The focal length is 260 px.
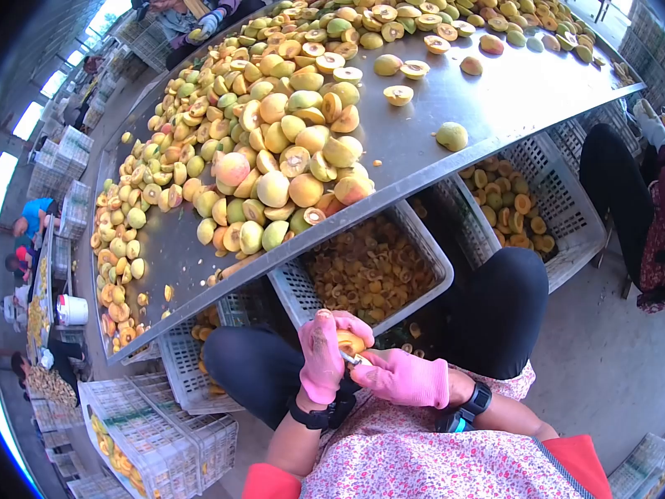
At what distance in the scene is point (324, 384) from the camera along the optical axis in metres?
0.310

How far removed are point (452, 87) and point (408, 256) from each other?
0.464 m

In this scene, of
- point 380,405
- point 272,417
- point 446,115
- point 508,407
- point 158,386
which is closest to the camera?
point 508,407

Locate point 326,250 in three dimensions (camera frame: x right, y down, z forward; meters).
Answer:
(-0.019, 0.002, 0.846)

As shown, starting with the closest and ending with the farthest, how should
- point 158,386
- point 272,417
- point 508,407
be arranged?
point 508,407, point 272,417, point 158,386

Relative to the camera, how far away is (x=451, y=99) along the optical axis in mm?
437

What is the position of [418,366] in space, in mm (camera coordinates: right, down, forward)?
(108, 148, 288)

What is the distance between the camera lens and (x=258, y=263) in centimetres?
42.1

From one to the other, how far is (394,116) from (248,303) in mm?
681

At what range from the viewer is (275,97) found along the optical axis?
0.444 meters

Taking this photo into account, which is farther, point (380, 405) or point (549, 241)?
point (549, 241)

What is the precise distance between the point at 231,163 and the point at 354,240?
1.562 feet

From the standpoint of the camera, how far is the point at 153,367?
41.23 inches

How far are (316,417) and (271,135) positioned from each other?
0.492 meters

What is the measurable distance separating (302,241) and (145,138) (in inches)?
34.79

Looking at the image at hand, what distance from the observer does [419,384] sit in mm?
265

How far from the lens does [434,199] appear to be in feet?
2.489

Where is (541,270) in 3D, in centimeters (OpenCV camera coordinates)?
(29.1, 2.7, 26.9)

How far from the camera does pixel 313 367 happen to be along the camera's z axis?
12.17 inches

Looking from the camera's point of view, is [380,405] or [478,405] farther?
[380,405]

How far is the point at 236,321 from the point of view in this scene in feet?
2.265

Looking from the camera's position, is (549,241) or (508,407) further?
(549,241)

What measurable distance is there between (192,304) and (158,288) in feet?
0.691
